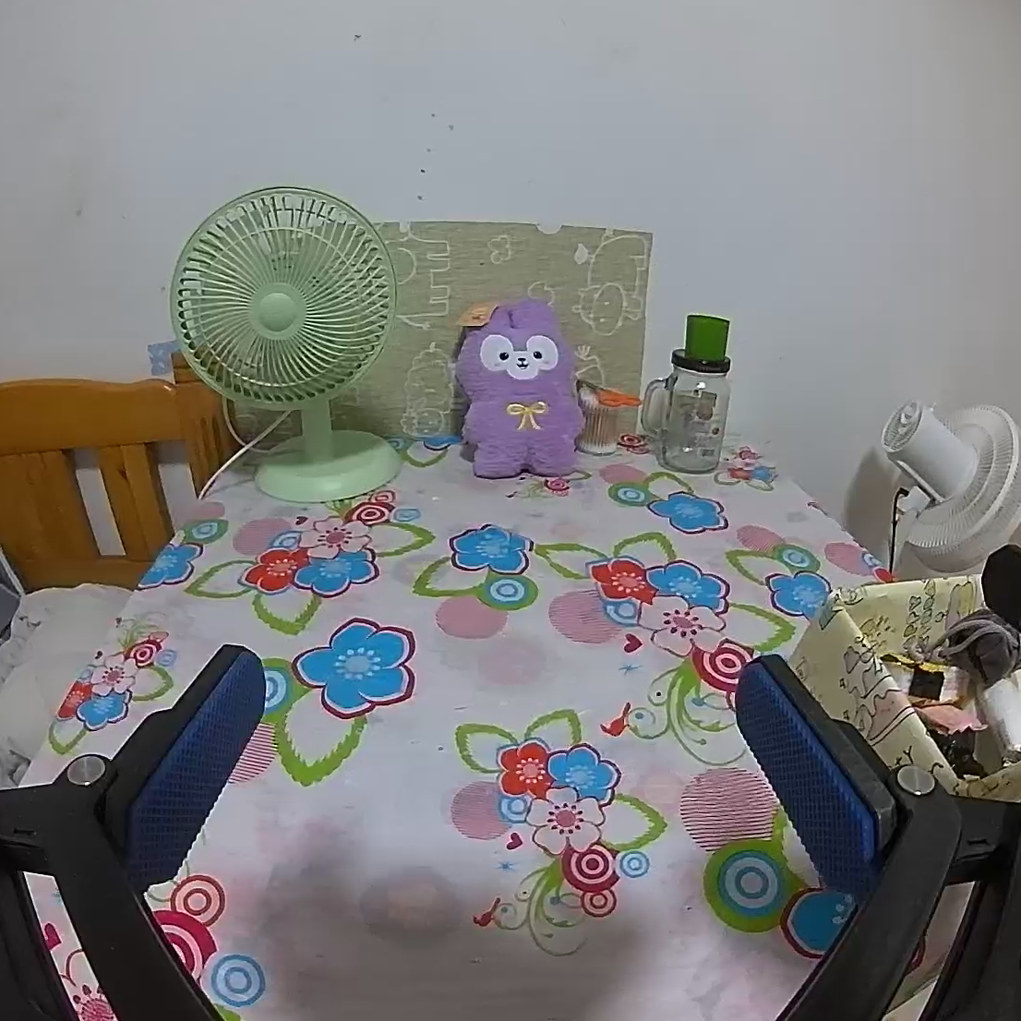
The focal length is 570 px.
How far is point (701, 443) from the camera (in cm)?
64.7
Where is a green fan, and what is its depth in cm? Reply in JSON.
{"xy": [283, 299], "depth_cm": 44.8}
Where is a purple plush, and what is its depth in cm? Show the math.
Location: (524, 420)
Edges: (467, 394), (573, 384)
Apparent span = √((573 − 467)² + (394 − 384)²) = 106 px
Actual span ≈ 12.4 cm
Depth = focal length × actual span / apparent span = 570 × 12.4 / 106 = 66.7 cm
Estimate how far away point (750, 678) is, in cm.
9.9
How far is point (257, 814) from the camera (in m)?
0.252
